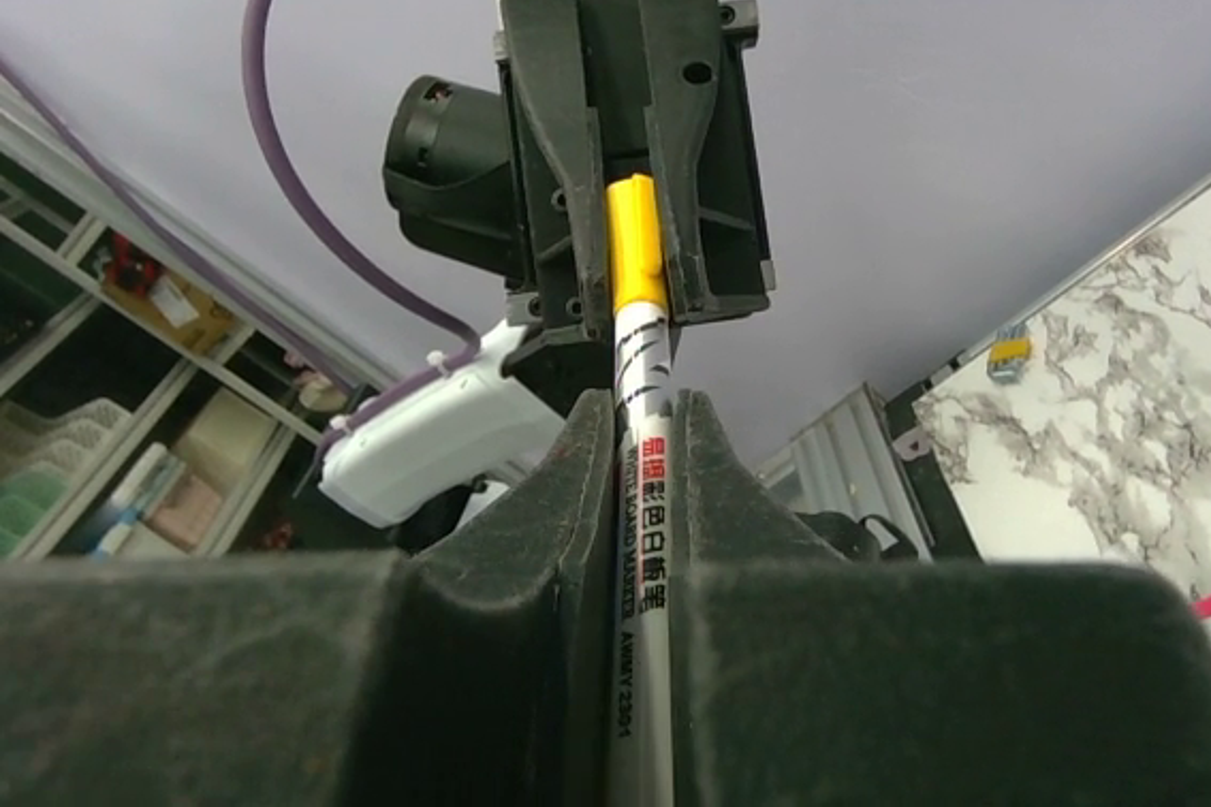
Input: I'm about to grab the yellow cap located at 633,225. How wide is it?
Output: 1.0 centimetres
Input: what is distance of the yellow cap located at 633,225 to the camera
Output: 17.1 centimetres
